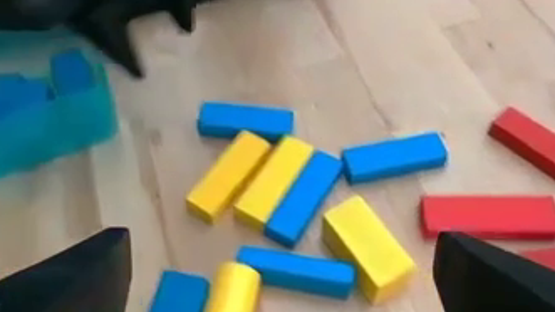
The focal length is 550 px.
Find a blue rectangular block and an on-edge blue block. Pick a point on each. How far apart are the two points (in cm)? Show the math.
Blue rectangular block: pixel (391, 158), depth ≈ 40.4 cm
On-edge blue block: pixel (294, 212), depth ≈ 38.3 cm
Offset across the image ≈ 8.4 cm
Depth offset = 40.4 − 38.3 = 2.1 cm
Distance = √(offset across the image² + depth offset²) = √(8.4² + 2.1²) = 8.7 cm
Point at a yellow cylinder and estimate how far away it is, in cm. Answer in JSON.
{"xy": [233, 291], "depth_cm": 33.6}
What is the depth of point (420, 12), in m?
0.52
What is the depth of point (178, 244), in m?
0.39
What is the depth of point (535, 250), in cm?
35.9
